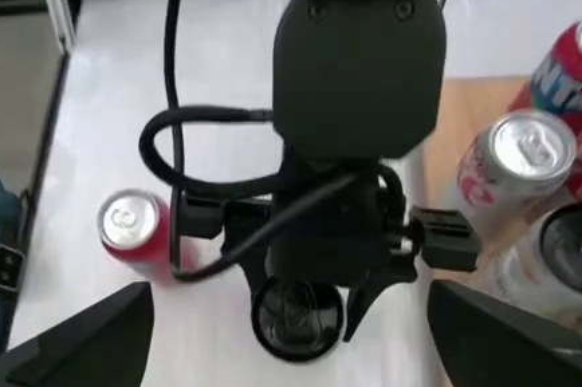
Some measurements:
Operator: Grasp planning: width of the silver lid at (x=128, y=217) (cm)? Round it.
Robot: I'd say 5 cm.
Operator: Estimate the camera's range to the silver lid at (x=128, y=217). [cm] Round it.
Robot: Estimated at 36 cm.
